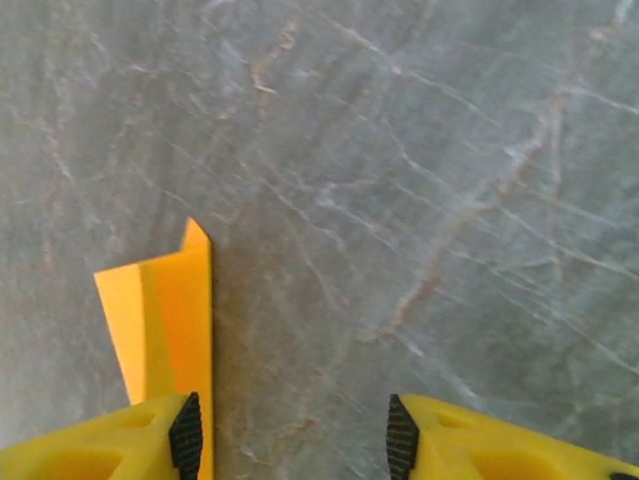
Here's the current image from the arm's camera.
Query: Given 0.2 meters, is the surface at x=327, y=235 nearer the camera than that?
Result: yes
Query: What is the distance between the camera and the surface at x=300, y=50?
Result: 0.122 meters
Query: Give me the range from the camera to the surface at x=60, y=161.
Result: 0.230 meters
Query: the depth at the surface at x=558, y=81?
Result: 0.086 meters
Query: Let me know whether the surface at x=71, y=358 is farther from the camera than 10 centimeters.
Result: yes
